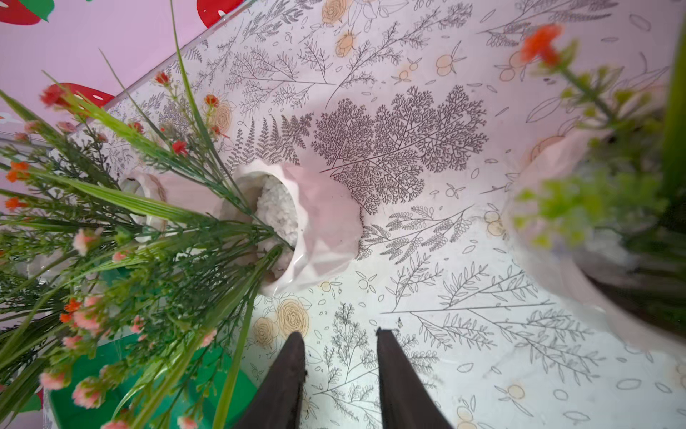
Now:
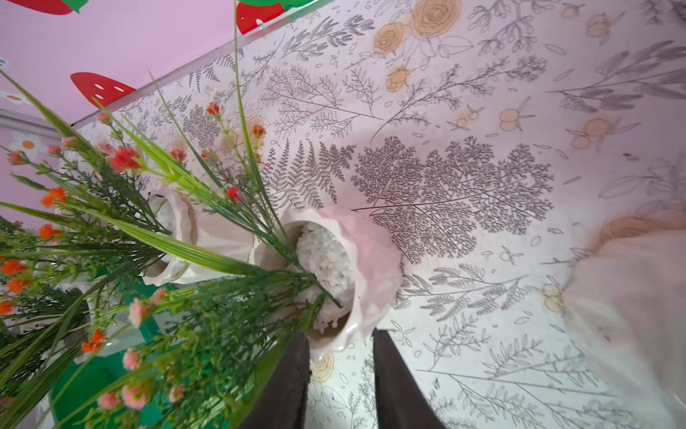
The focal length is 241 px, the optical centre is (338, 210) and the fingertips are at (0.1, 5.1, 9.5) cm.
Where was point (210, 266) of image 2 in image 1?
[163, 216]
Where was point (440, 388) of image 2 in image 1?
[403, 326]
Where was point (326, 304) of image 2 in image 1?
[284, 253]
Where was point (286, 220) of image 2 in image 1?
[237, 175]
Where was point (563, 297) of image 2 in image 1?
[502, 221]
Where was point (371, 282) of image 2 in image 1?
[316, 219]
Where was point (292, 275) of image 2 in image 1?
[247, 226]
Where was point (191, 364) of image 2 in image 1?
[145, 297]
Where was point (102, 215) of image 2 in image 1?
[68, 191]
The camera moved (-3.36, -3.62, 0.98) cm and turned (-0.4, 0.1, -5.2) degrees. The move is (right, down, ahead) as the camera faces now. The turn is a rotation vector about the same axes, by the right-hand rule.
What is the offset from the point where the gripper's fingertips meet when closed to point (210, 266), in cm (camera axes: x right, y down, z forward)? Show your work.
In image 1: (163, 216)
Lens distortion: small
Corrected for the turn = (163, 216) rotated by (0.4, -0.1, 5.2) degrees = (163, 198)
Disparity in y = 198 − 266 = -68 px
Pixels from centre = 198 − 210 = -12 px
Depth = (focal length × move down − pixels from centre × move ahead) / disparity = (241 × (-3.62) − (-12) × 0.98) / (-68) = (-872.42 − (-11.76)) / (-68) = -860.66 / (-68) = 12.7 cm
Right of the camera ≈ -6.8 cm
Down from the camera ≈ 2.7 cm
From the fingertips = (right, down, depth) − fingertips = (-6.8, 2.7, 12.7) − (0.1, 5.1, 9.5) = (-6.9, -2.4, 3.2) cm
If I closed now, would that point be between the fingertips? no
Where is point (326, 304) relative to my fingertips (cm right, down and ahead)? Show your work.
In image 1: (284, 253)
Lens distortion: small
Corrected for the turn = (284, 253) rotated by (0.4, -0.1, 5.2) degrees = (280, 246)
Disparity in y = 246 − 304 = -58 px
Pixels from centre = 246 − 210 = 36 px
Depth = (focal length × move down − pixels from centre × move ahead) / disparity = (241 × (-3.62) − 36 × 0.98) / (-58) = (-872.42 − 35.28) / (-58) = -907.7 / (-58) = 15.7 cm
Right of the camera ≈ -0.8 cm
Down from the camera ≈ 5.7 cm
From the fingertips = (right, down, depth) − fingertips = (-0.8, 5.7, 15.7) − (0.1, 5.1, 9.5) = (-0.9, 0.6, 6.2) cm
If I closed now, would that point be between the fingertips? no
